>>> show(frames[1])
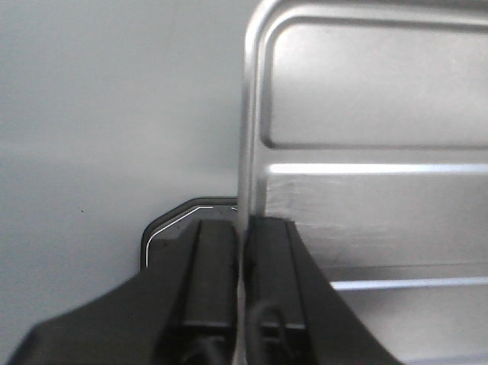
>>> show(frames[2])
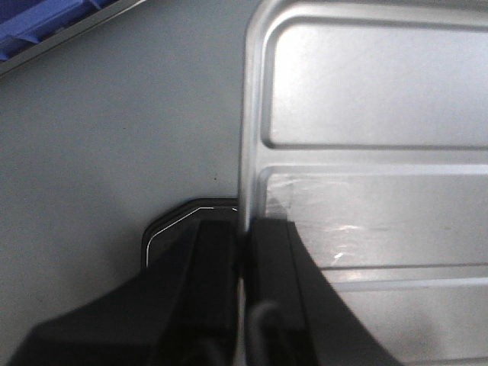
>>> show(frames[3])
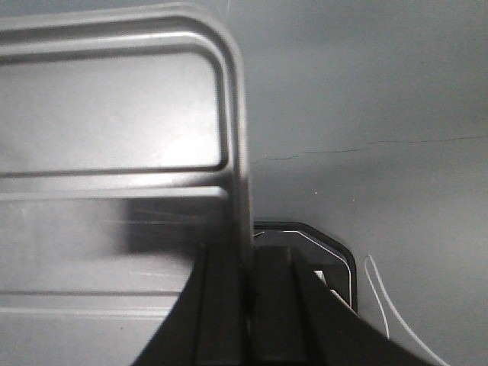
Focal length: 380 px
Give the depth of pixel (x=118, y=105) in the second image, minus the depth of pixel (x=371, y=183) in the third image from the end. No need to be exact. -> 80 cm
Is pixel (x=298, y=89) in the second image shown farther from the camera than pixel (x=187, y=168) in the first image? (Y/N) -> N
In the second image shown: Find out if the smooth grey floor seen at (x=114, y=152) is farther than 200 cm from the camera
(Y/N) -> N
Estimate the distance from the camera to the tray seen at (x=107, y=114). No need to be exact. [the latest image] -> 14 cm
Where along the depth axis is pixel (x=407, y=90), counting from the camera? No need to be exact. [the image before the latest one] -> 12 cm
